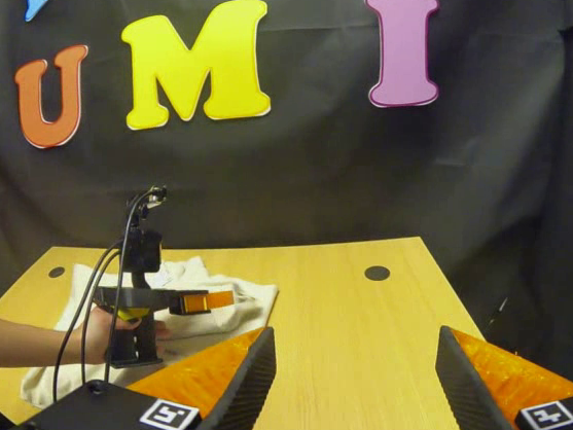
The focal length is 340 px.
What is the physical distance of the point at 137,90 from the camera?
687 mm

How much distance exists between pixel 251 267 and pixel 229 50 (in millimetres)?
555

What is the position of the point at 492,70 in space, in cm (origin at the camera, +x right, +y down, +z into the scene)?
(46.8, -39.1, 59.4)

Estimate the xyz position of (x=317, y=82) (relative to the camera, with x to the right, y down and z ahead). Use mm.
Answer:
(57, -323, 658)

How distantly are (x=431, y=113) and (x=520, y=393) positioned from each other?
72.2cm

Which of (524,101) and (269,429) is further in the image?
(524,101)

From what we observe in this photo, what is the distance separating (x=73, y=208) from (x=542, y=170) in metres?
1.30

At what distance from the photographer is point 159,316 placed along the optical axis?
0.56 m

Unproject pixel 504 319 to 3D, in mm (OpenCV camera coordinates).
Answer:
(667, 394, 829)

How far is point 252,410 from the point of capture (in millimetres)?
110

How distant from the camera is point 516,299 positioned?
2.541ft

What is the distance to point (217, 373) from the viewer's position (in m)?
0.11

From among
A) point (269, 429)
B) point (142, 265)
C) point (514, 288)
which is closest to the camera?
point (269, 429)

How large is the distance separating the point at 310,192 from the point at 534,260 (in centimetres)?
64.7

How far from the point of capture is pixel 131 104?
2.308 feet

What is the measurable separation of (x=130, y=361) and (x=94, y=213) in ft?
2.00

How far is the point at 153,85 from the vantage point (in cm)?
68.3

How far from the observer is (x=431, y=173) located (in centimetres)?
72.5

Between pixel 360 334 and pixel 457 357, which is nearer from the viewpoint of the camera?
pixel 457 357

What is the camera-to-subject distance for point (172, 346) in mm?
501

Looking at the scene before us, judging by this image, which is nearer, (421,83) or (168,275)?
(421,83)

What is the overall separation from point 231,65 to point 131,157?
0.35 m

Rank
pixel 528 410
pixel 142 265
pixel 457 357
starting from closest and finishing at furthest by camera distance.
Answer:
pixel 528 410 → pixel 457 357 → pixel 142 265
